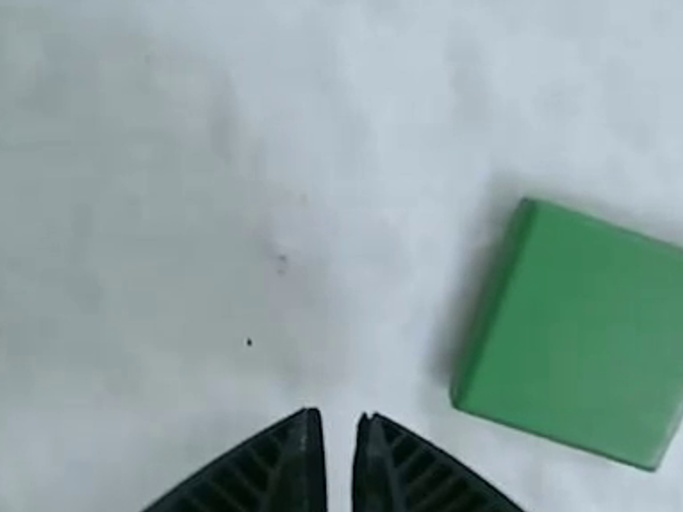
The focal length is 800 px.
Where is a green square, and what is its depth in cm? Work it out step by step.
Pixel: (596, 327)
Edge pixels: (559, 441), (631, 232)
Apparent size = sqrt((631 - 559)^2 + (441 - 232)^2) = 221 px
Physical size ≈ 3.6 cm
Distance = focal length * physical size / apparent size = 800 * 3.6 / 221 = 13.0 cm
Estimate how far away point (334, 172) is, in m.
0.129
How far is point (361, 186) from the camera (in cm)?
12.9
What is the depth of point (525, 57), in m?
0.124
